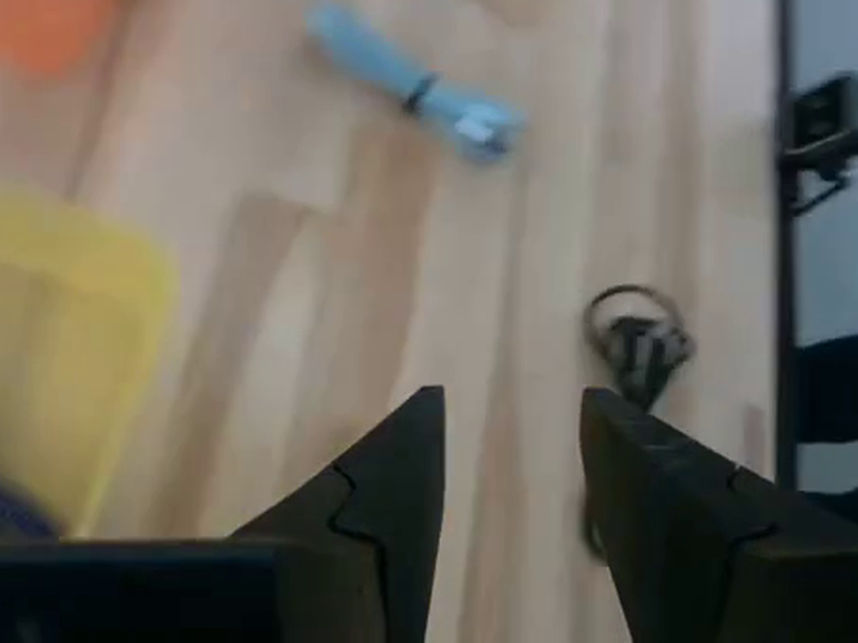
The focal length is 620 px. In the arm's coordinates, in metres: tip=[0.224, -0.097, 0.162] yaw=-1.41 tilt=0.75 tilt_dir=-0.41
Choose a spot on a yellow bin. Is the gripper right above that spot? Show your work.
Yellow bin: pixel (8, 297)
Where the gripper would land: (304, 446)
Gap right in the picture ≈ -0.111 m
Gap up in the picture ≈ 0.051 m
Picture right, in the arm's axes = (cos(yaw), sin(yaw)) = (cos(-1.41), sin(-1.41)) = (0.160, -0.987)
Picture up, in the arm's axes = (-sin(yaw), cos(yaw)) = (0.987, 0.160)
Move = gap right * picture right + gap up * picture up = -0.111 * (0.160, -0.987) + 0.051 * (0.987, 0.160) = (0.033, 0.118) m
Target = tip + move = (0.224, -0.097) + (0.033, 0.118) = (0.257, 0.021) m
Distance to move = sqrt(0.033^2 + 0.118^2) = 0.123 m
Lined up (within 0.02 m)? 0.123 >= 0.02, so no
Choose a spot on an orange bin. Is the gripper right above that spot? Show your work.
Orange bin: pixel (21, 12)
Where the gripper would land: (304, 446)
Gap right in the picture ≈ -0.124 m
Gap up in the picture ≈ 0.166 m
Picture right, in the arm's axes = (cos(yaw), sin(yaw)) = (cos(-1.41), sin(-1.41)) = (0.160, -0.987)
Picture up, in the arm's axes = (-sin(yaw), cos(yaw)) = (0.987, 0.160)
Move = gap right * picture right + gap up * picture up = -0.124 * (0.160, -0.987) + 0.166 * (0.987, 0.160) = (0.144, 0.149) m
Target = tip + move = (0.224, -0.097) + (0.144, 0.149) = (0.368, 0.052) m
Distance to move = sqrt(0.144^2 + 0.149^2) = 0.207 m
Lined up (within 0.02 m)? 0.207 >= 0.02, so no
